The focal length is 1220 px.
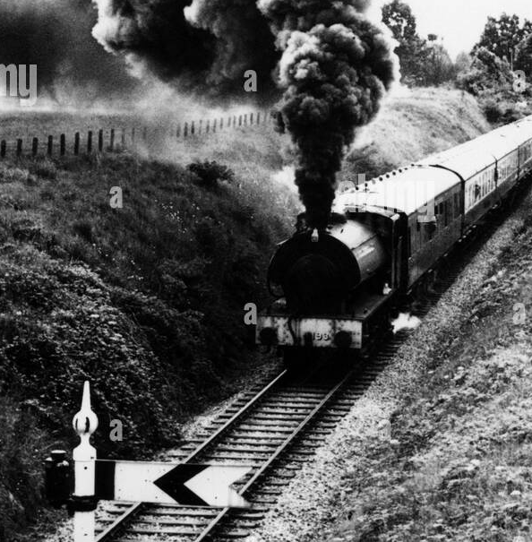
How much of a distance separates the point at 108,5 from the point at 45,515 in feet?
50.5

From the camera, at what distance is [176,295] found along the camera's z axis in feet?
77.5

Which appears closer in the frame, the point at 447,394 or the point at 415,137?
the point at 447,394

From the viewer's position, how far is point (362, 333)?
21.0 m

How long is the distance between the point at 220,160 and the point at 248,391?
45.3 ft

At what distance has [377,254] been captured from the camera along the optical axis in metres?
22.6

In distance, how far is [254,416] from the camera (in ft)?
65.2

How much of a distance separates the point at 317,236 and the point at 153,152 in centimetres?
1161

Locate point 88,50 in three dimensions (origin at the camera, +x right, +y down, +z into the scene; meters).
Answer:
(-5.65, -7.05, 39.64)

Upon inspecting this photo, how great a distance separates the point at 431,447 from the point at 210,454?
325cm

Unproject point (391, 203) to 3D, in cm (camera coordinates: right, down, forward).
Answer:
(246, -131, 2374)

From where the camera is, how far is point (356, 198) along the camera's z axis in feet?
79.2

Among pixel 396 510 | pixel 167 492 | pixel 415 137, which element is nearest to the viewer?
pixel 167 492

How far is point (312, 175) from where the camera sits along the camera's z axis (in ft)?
69.7

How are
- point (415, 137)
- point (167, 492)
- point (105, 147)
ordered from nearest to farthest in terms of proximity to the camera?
point (167, 492) < point (105, 147) < point (415, 137)

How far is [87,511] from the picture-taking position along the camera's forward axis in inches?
264

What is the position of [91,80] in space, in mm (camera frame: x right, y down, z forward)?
(-5647, -6230, 40448)

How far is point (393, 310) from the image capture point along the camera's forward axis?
24.2 m

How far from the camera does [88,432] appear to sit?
6476 millimetres

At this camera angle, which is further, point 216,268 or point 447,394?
point 216,268

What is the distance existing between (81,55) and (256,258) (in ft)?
48.0

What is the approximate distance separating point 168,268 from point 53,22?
17585 millimetres

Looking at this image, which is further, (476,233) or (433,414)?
(476,233)
